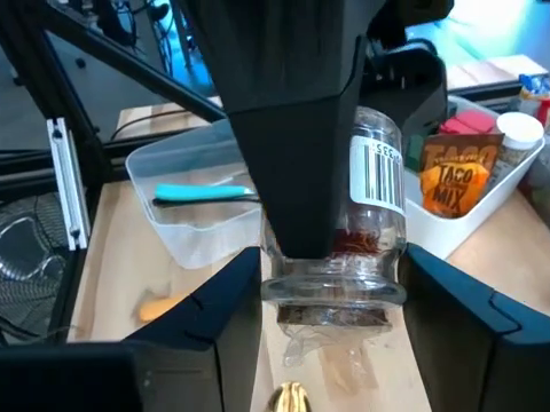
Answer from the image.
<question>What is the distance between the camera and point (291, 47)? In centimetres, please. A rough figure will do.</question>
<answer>8 cm</answer>
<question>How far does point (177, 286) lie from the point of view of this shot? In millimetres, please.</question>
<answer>398 mm</answer>
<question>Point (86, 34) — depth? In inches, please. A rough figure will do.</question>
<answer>15 in</answer>
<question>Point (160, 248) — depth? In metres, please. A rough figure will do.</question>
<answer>0.43 m</answer>
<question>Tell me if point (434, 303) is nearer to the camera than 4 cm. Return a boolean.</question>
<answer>False</answer>
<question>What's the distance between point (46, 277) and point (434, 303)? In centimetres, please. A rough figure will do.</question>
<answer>118 cm</answer>
